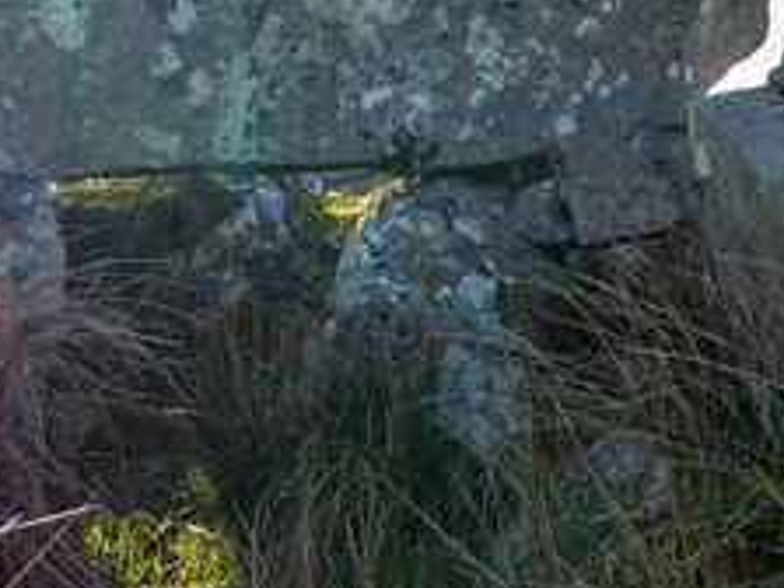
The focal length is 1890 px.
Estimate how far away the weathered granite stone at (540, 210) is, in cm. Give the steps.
Edge pixels: (544, 180), (544, 247)
Real size ≈ 20.1 cm
Size in the image = 247 - 180 = 67 px
Distance from the camera = focal length × real size / size in the image = 1890 × 20.1 / 67 = 567.0 cm
